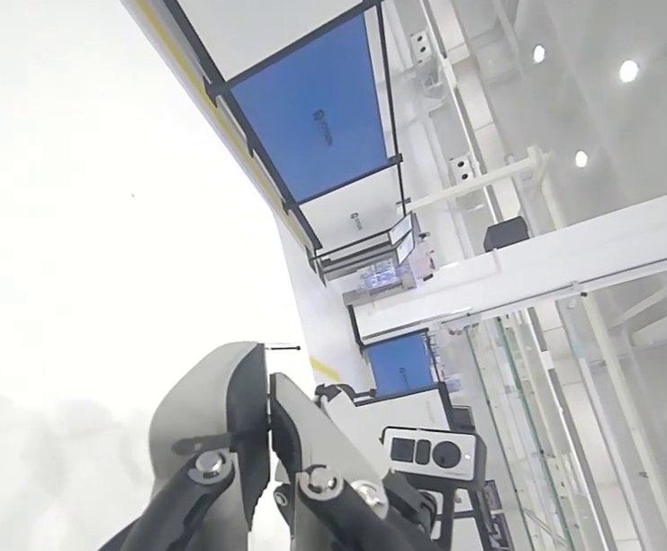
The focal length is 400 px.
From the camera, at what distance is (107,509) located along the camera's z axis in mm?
174

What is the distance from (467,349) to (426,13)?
3.256m

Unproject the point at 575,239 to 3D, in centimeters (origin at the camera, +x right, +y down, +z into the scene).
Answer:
(144.6, -16.7, 289.2)

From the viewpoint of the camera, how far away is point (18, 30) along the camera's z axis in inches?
8.95

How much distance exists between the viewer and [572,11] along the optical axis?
408.0cm

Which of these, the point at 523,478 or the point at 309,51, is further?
the point at 523,478

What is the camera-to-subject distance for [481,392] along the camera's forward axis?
4461 millimetres

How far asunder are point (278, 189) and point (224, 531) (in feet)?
8.264

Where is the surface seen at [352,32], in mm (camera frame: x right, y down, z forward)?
(41, -929, 1858)

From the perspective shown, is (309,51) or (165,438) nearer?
(165,438)

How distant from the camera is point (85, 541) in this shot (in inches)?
6.07

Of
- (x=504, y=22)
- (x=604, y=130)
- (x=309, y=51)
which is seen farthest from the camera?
(x=504, y=22)

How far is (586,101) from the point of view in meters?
4.105

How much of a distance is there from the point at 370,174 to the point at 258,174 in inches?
26.87

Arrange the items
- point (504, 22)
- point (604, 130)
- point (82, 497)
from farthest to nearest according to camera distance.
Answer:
point (504, 22)
point (604, 130)
point (82, 497)

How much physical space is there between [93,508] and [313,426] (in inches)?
6.02

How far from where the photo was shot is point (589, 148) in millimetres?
4136

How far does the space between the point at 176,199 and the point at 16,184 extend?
0.596 feet

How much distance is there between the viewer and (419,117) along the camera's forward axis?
4.529m

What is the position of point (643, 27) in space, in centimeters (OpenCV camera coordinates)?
(200.9, -158.8, 354.5)

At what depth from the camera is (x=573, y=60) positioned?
13.551 ft

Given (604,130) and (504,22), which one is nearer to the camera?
(604,130)

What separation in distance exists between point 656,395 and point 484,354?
4.436 ft
